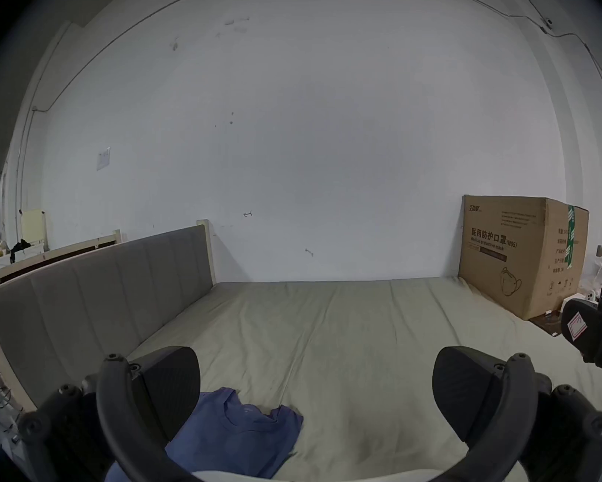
Q: Depth reading at point (246,147)?
a. 55.9 centimeters
b. 106.7 centimeters
A: b
Q: What's the distance to point (248,288) from the camera position?
a. 11.0 centimeters
b. 107.9 centimeters
c. 50.4 centimeters
d. 23.5 centimeters
A: b
Q: Where along the depth axis is point (279,307), counting from the camera?
a. 85.3 centimeters
b. 168.0 centimeters
c. 43.3 centimeters
d. 331.0 centimeters
A: a
Q: Point (318,291) is how far from the camera?
a. 99.4 centimeters
b. 200.2 centimeters
A: a
Q: Could you estimate how far point (305,167) is from the camera?
a. 29.1 centimeters
b. 55.5 centimeters
c. 105.5 centimeters
d. 200.8 centimeters
A: c
Q: I'd like the distance from the camera to point (322,159).
a. 103.9 centimeters
b. 62.2 centimeters
c. 37.2 centimeters
d. 22.3 centimeters
A: a
Q: How far is point (340,192) from where the picture was taken?
a. 106.0 centimeters
b. 172.6 centimeters
A: a
